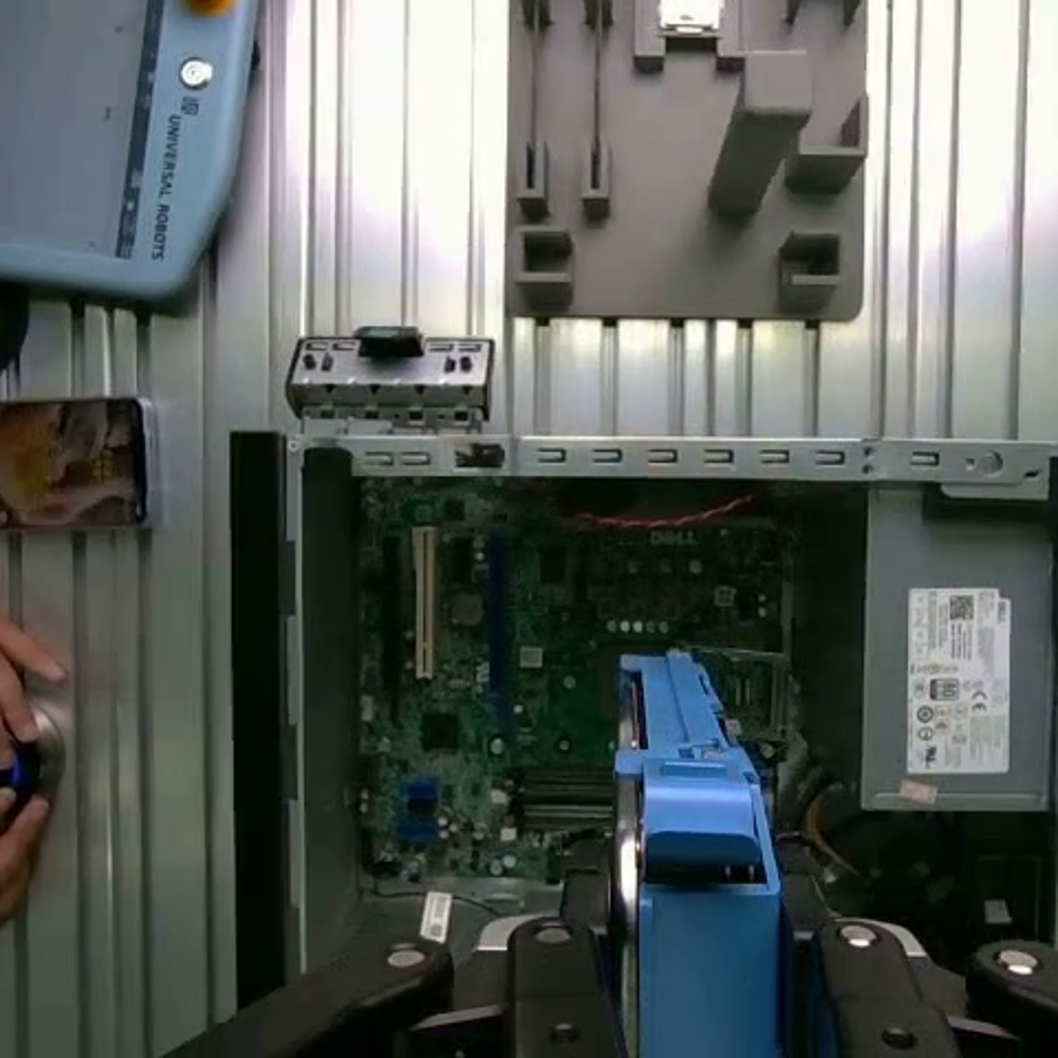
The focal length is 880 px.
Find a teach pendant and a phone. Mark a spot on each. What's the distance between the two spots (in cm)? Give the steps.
Teach pendant: at (62, 133), depth ≈ 48.5 cm
Phone: at (25, 463), depth ≈ 51.1 cm
Gap across the image ≈ 18.8 cm
Depth gap = 51.1 − 48.5 = 2.6 cm
Distance = √(gap across the image² + depth gap²) = √(18.8² + 2.6²) = 19.0 cm
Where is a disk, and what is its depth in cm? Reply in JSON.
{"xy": [695, 818], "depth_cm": 13.8}
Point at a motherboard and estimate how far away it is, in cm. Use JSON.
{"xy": [549, 664], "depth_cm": 50.7}
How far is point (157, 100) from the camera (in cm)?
47.9
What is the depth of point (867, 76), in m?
0.507
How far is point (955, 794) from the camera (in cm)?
36.5
